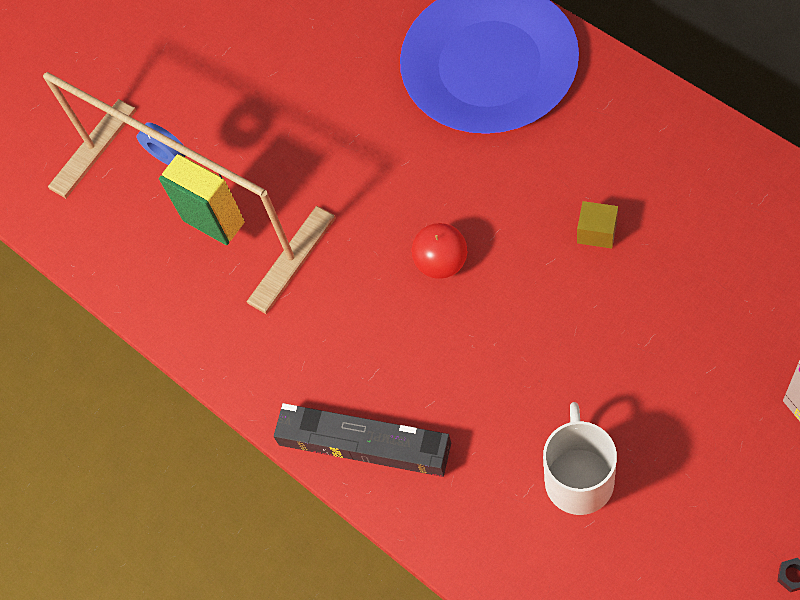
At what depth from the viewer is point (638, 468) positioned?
1.592 metres

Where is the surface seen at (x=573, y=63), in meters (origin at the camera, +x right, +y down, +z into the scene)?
(0.233, -0.317, 1.810)

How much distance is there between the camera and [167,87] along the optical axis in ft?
6.215

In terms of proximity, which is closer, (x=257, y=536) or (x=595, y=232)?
(x=595, y=232)

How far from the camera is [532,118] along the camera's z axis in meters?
1.782

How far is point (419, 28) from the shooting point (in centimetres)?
186.4

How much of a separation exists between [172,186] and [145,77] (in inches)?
12.91

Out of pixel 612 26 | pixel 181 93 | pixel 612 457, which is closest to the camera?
pixel 612 457

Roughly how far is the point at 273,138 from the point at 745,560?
0.825 m

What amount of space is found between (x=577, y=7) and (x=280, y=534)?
1065mm

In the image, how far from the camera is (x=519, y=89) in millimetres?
1821

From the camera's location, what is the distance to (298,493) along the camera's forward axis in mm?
2478

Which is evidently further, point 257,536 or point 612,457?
point 257,536

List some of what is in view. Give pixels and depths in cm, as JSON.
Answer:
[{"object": "plate", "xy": [489, 62], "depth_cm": 184.4}, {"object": "sponge", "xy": [202, 199], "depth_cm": 162.7}]

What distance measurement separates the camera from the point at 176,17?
1.943 metres

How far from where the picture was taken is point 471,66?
6.053 feet

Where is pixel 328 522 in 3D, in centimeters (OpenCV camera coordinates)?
(-13.0, 40.4, 244.9)

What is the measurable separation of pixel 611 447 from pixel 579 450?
9.6cm
